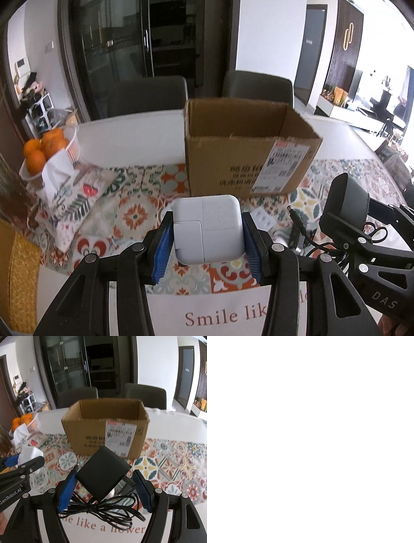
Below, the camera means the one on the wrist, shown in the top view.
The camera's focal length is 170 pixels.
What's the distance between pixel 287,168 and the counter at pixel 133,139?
0.440 metres
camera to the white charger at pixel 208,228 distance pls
0.094 metres
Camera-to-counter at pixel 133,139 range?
0.487 metres
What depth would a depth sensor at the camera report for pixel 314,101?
2.336 metres
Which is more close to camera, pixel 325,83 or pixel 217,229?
Pixel 217,229
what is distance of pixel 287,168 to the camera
0.278 metres
